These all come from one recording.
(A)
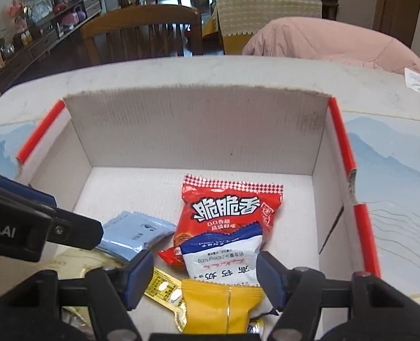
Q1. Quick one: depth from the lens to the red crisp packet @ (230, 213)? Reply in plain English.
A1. Maybe 25.0 centimeters.

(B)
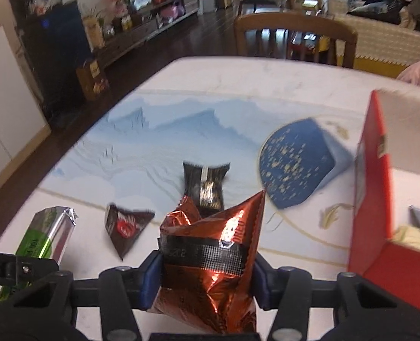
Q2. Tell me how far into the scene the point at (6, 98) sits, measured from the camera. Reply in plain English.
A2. It's about 153.5 centimeters away.

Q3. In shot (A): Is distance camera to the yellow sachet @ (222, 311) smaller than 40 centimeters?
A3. yep

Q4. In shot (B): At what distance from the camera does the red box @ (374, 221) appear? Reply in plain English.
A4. Maybe 18.9 centimeters.

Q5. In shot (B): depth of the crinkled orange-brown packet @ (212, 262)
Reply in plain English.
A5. The camera is 11.3 centimeters from the crinkled orange-brown packet @ (212, 262).

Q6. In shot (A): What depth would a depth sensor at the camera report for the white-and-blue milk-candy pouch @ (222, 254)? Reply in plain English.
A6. 19.9 centimeters from the camera.

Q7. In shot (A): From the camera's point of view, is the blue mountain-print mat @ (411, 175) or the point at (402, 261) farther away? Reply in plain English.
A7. The blue mountain-print mat @ (411, 175).

